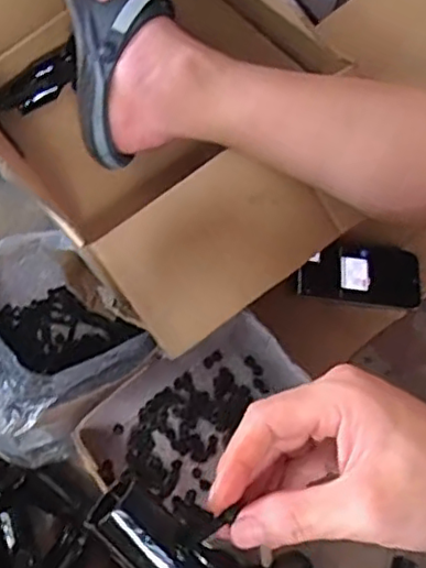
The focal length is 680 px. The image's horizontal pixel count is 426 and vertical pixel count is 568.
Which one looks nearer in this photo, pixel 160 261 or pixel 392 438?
pixel 392 438

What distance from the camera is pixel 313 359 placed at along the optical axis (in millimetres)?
754

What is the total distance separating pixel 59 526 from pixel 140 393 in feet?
0.488

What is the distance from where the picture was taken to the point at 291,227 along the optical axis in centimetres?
65.5

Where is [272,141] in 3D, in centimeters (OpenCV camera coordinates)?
(5.2, -12.4, 58.4)

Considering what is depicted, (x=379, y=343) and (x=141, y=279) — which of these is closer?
(x=141, y=279)

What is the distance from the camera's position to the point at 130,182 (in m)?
0.688

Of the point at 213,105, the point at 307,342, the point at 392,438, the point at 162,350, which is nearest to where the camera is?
the point at 392,438

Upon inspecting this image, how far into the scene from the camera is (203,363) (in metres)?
0.743

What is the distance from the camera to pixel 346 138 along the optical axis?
556 millimetres

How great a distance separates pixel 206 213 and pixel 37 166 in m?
0.222

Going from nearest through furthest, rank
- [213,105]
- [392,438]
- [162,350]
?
[392,438] < [213,105] < [162,350]

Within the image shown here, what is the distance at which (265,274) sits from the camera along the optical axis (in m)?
0.656

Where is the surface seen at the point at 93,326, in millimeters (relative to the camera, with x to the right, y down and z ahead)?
(-134, 47, 755)

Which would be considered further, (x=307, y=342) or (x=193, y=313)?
(x=307, y=342)

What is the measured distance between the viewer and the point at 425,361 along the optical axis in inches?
30.22

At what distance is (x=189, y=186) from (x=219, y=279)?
0.302 feet

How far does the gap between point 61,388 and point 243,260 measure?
0.673 feet

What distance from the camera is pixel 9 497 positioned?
2.199 ft

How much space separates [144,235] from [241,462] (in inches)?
12.65

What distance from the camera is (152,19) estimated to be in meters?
0.609

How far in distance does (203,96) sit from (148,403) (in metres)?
0.324

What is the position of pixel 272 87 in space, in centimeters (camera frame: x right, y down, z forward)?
(5.1, -16.8, 57.1)
